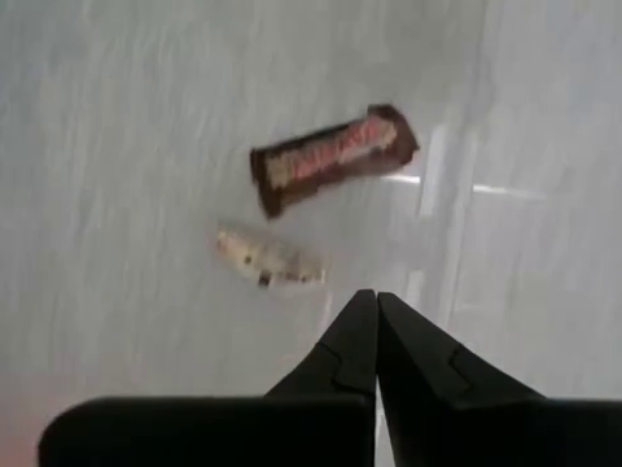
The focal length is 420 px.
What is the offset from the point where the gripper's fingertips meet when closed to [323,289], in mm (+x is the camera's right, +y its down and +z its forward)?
(-10, 17, 160)

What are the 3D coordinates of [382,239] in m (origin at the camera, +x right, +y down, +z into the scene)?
(0.045, 0.004, 0.261)

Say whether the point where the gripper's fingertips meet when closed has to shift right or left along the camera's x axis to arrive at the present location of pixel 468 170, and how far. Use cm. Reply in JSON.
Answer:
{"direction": "right", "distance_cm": 7.9}

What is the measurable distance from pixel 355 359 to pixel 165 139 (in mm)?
237

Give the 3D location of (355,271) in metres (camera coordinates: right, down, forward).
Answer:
(0.028, 0.024, 0.265)

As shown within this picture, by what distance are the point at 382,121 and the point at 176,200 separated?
0.452 feet

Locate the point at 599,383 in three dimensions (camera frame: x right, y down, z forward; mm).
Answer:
(184, 96, 255)

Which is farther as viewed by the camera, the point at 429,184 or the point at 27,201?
the point at 27,201

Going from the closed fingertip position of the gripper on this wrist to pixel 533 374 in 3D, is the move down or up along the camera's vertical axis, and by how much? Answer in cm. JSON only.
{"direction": "down", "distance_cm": 7.1}

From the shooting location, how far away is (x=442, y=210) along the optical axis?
0.26 metres

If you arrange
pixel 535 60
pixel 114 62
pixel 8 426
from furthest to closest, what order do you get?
pixel 8 426
pixel 114 62
pixel 535 60

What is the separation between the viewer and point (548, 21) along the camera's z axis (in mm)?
241

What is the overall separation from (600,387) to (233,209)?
0.850ft

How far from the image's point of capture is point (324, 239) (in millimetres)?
265

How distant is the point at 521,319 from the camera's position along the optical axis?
257 mm

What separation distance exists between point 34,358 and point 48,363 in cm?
1.0

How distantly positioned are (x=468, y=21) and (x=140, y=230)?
24.0 centimetres

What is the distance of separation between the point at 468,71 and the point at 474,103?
0.75 inches

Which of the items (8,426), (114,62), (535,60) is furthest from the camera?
(8,426)

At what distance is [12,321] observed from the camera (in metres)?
0.29

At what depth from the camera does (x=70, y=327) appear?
0.28 m

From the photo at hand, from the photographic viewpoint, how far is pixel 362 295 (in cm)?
10.0

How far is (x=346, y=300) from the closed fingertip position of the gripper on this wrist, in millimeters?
161

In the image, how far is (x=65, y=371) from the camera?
28.8 cm

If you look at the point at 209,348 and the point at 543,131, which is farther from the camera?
the point at 209,348

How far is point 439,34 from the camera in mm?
249

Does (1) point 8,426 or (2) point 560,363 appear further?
(1) point 8,426
